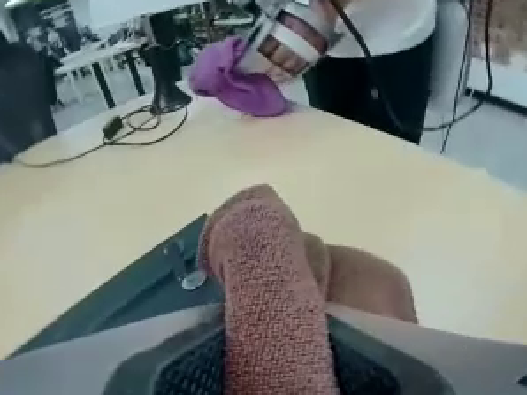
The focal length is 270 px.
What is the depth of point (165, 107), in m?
0.55
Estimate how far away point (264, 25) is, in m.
0.36
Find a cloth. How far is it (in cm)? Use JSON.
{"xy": [216, 77], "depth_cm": 41.1}
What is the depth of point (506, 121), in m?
1.75
